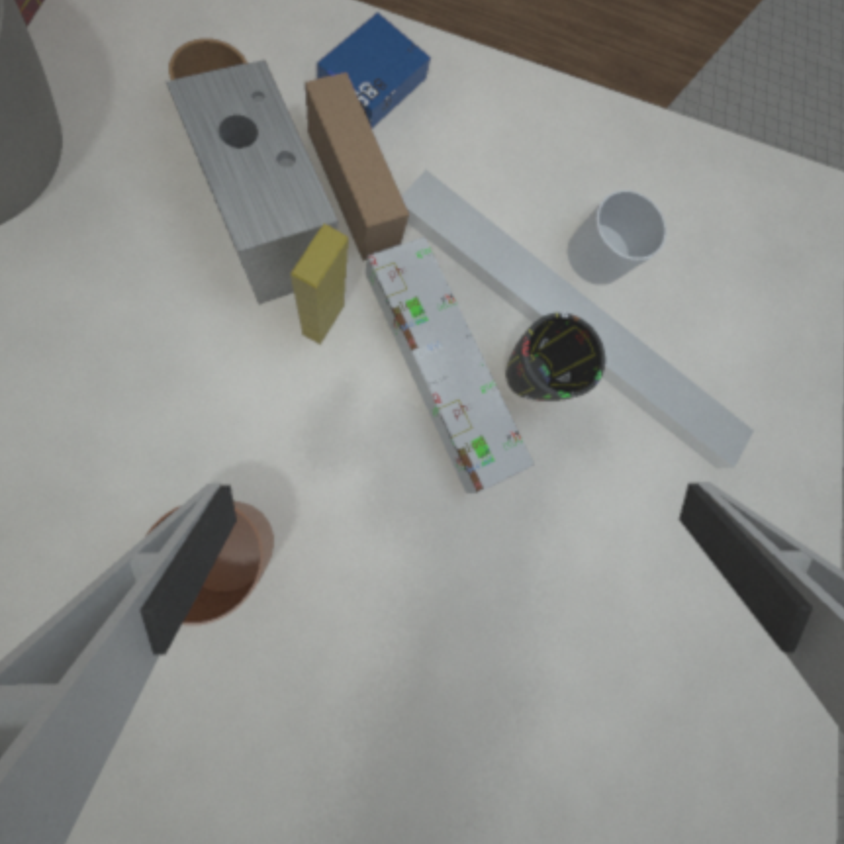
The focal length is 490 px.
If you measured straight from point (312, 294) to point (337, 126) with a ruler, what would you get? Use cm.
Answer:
11.9
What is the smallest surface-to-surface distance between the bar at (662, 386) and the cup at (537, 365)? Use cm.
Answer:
1.3
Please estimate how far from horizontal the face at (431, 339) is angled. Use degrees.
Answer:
0
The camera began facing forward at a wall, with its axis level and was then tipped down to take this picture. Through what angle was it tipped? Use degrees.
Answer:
77
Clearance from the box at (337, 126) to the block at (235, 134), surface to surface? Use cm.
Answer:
1.9
